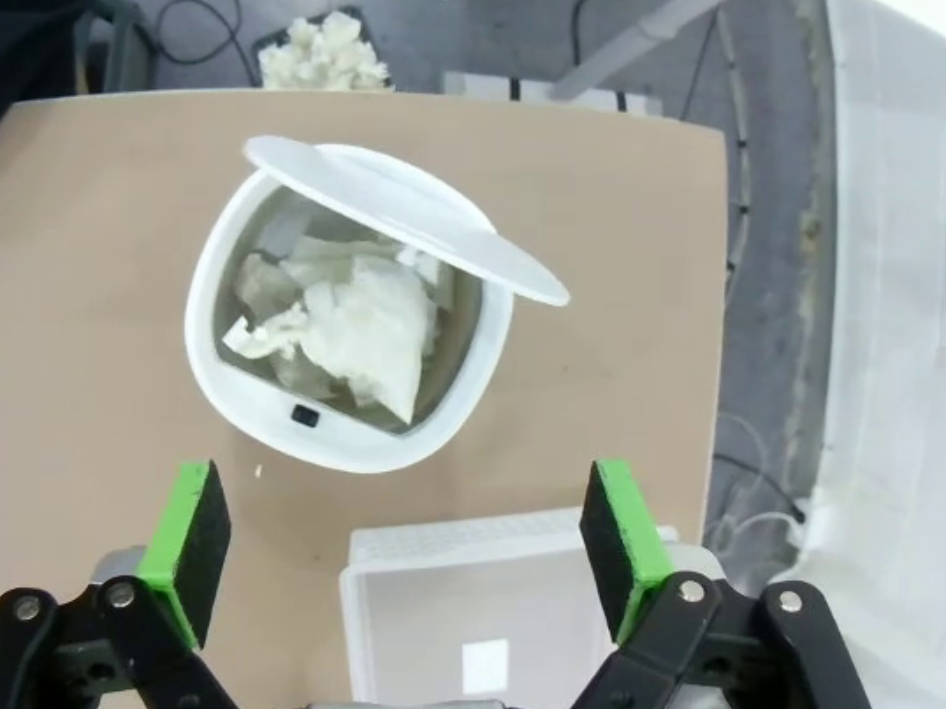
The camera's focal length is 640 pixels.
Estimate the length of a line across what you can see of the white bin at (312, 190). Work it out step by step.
Real size ≈ 13.4 cm
Opposite edges: (225, 205), (469, 413)
Size in the image = √((469 − 225)² + (413 − 205)²) = 321 px
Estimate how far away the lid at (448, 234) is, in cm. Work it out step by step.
Real size ≈ 10.4 cm
Opposite edges: (248, 139), (567, 291)
Size in the image = √((567 − 248)² + (291 − 139)²) = 353 px
Distance = focal length × real size / size in the image = 640 × 10.4 / 353 = 18.9 cm
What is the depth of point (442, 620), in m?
0.429
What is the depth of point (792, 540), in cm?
154.9
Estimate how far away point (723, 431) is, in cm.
149.0
